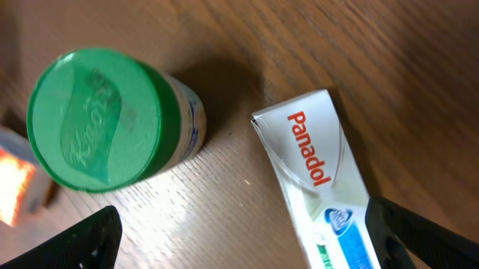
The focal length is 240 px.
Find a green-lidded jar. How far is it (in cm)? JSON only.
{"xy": [117, 118], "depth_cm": 10.8}
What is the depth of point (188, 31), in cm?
18.7
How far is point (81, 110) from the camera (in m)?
0.109
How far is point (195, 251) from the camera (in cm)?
19.1
